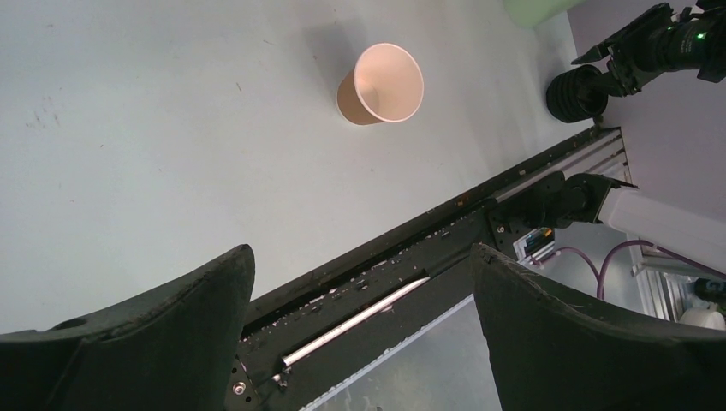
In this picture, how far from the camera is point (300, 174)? 18.1 in.
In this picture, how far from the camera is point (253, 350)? 17.0 in.
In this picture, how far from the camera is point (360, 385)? 19.5 in.
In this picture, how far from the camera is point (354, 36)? 19.3 in.
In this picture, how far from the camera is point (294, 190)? 18.0 in.
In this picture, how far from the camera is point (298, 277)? 18.1 in.
